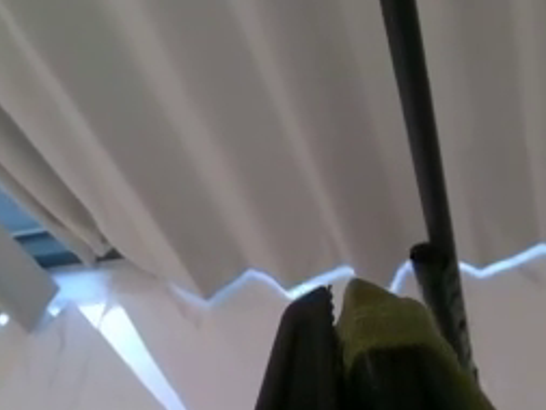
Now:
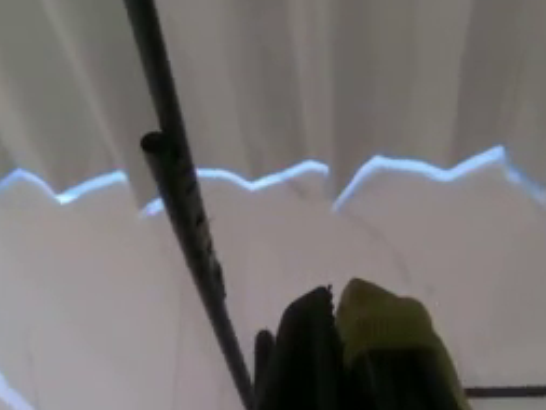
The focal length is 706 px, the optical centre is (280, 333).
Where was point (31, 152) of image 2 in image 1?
[262, 251]
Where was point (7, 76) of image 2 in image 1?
[245, 186]
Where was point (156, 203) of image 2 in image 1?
hidden
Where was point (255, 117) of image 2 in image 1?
[484, 205]
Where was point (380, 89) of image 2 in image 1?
out of view
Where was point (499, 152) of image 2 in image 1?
out of view
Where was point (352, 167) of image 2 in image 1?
out of view
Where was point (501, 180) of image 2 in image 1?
out of view
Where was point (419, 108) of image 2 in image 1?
out of view
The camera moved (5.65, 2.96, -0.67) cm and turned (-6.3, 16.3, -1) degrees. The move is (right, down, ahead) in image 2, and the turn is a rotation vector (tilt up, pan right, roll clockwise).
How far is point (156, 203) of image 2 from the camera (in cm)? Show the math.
In image 1: hidden, so can't triangulate
Depth by eye: about 149.4 cm
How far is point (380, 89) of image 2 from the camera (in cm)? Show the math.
In image 1: out of view, so can't triangulate
Depth by eye: about 131.1 cm
